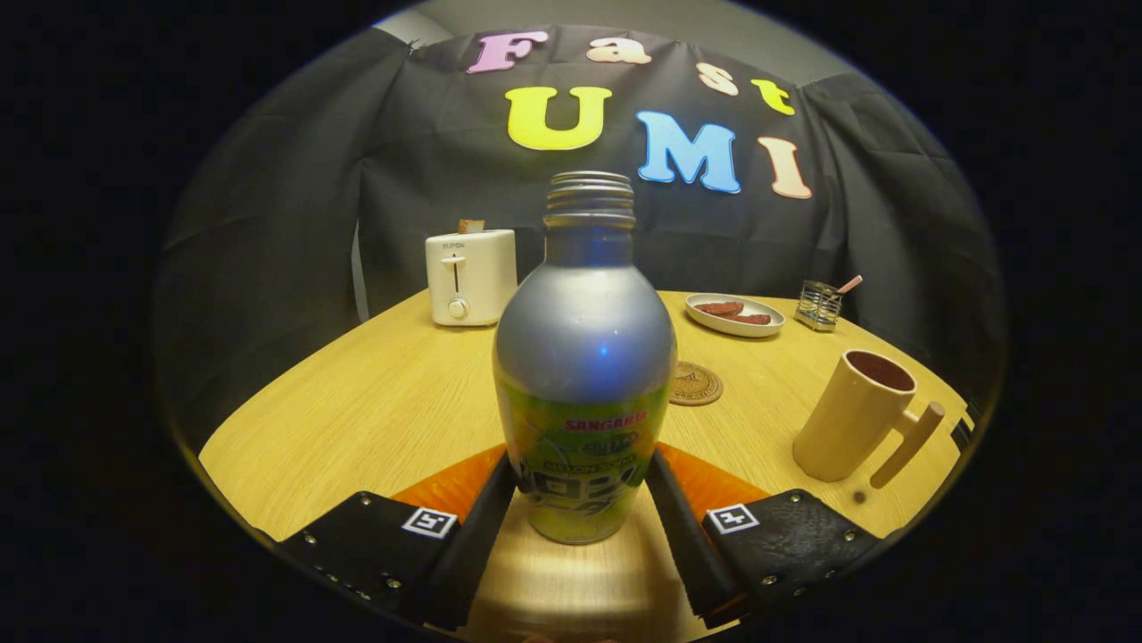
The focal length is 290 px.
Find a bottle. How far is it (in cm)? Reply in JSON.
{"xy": [584, 354], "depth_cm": 7.8}
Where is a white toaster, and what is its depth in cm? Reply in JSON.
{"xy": [469, 260], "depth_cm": 39.5}
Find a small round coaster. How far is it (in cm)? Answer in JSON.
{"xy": [696, 387], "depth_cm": 27.8}
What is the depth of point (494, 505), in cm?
9.5
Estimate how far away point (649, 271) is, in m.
0.778
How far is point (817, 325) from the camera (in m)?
0.454
